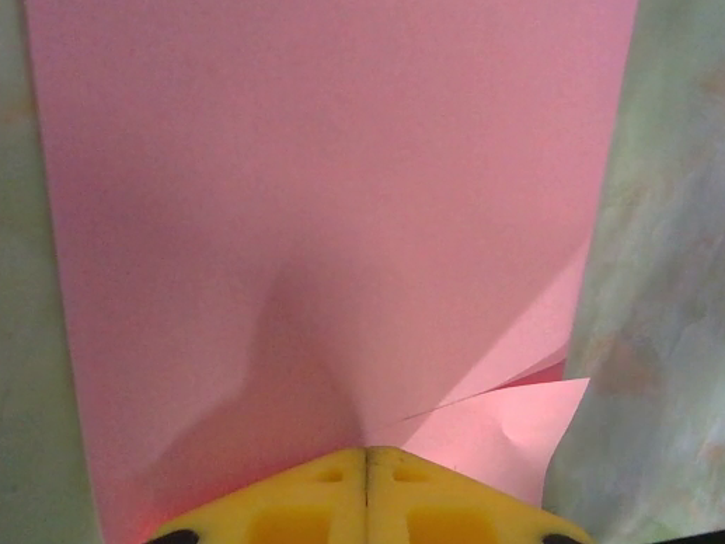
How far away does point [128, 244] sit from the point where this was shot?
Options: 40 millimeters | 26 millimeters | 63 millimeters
63 millimeters
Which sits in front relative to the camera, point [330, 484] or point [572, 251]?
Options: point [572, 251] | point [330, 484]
point [330, 484]
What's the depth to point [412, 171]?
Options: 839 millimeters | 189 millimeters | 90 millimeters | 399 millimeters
90 millimeters
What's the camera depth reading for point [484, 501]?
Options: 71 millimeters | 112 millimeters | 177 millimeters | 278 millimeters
71 millimeters
